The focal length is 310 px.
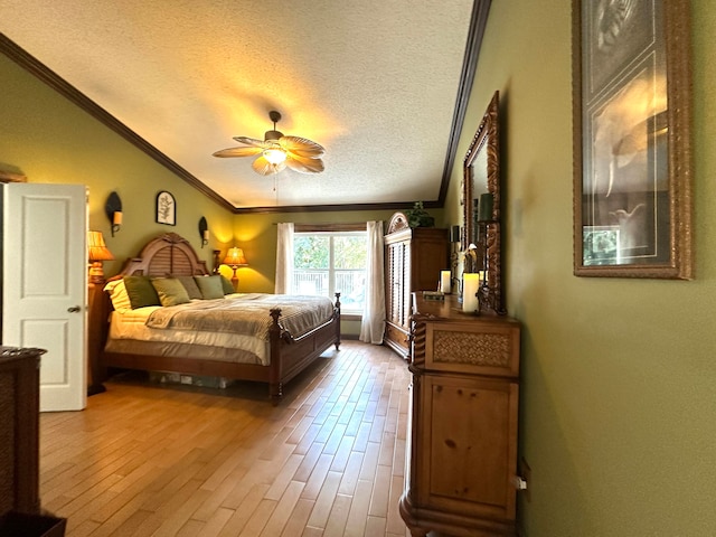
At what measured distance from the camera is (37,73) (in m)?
2.92

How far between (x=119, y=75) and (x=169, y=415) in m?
3.21

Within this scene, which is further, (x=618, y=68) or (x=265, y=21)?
(x=265, y=21)

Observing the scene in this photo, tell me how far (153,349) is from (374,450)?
2.57 m

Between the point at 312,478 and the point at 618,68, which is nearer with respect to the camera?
the point at 618,68

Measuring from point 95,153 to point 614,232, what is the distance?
4.66 meters

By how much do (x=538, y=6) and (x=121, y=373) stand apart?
4.91m

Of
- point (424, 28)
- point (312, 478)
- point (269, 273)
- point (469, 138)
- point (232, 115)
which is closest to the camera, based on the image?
point (312, 478)

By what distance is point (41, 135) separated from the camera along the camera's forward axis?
118 inches

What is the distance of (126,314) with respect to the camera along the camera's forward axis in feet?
11.1

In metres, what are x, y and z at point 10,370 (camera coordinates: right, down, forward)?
(-1.58, 0.47, 1.41)

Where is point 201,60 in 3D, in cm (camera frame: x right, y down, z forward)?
(-134, -178, 266)

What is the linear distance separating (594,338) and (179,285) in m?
4.27

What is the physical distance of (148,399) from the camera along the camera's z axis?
304 centimetres

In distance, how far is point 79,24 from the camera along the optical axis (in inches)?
97.4

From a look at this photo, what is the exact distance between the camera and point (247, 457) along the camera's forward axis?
2.13 metres

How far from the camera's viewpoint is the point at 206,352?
3.16 meters

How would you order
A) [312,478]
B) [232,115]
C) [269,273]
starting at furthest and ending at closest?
[269,273]
[232,115]
[312,478]

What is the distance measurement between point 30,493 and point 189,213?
4.23 m

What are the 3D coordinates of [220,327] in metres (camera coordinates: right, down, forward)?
(-1.37, 0.59, 3.10)

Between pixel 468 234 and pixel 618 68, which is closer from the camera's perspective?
pixel 618 68

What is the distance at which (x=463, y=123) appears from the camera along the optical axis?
10.2ft

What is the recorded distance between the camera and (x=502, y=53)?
1.73 m
